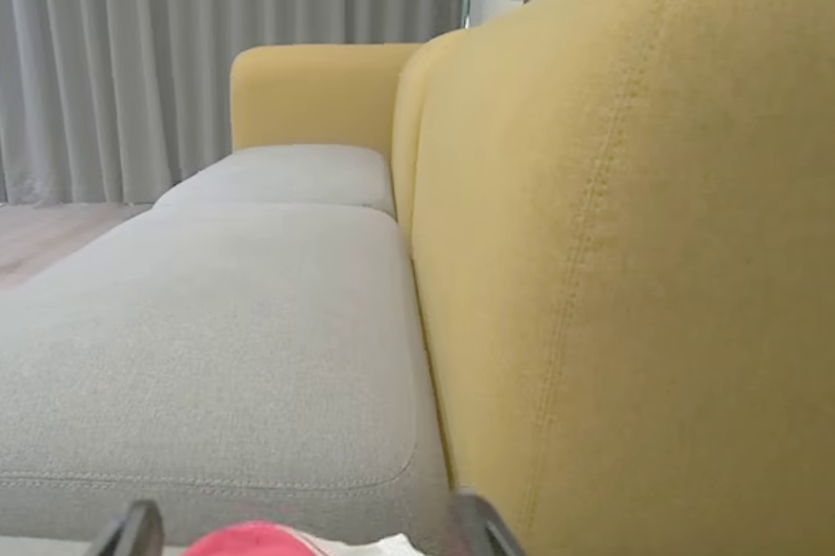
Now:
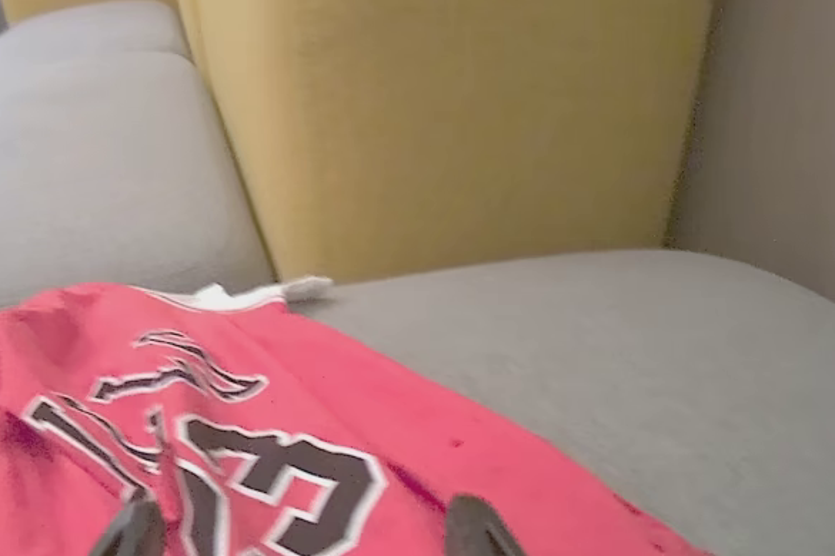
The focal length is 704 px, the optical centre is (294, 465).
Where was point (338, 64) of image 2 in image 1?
[600, 334]
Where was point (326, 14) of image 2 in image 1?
[599, 281]
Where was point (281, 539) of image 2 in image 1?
out of view
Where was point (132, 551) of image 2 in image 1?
on the gripper
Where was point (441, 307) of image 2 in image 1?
out of view
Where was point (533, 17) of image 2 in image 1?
out of view
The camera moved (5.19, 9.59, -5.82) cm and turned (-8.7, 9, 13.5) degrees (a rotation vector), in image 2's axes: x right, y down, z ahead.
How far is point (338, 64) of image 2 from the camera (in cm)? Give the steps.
Same point in image 1: (600, 334)
Lens distortion: small
Corrected for the turn = (600, 334) rotated by (8.7, -9, -13.5) degrees = (437, 174)
Shift in y = 174 - 64 = 110 px
Pixels from centre = 174 - 465 = -291 px
Depth = (focal length · move down - pixels from centre · move ahead) / shift = (704 · 9.59 - (-291) · (-5.82)) / 110 = (6751.36 - 1693.62) / 110 = 5057.74 / 110 = 46.0 cm
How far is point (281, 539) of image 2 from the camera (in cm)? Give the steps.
Same point in image 1: out of view, so can't triangulate
Estimated depth ≈ 21.6 cm
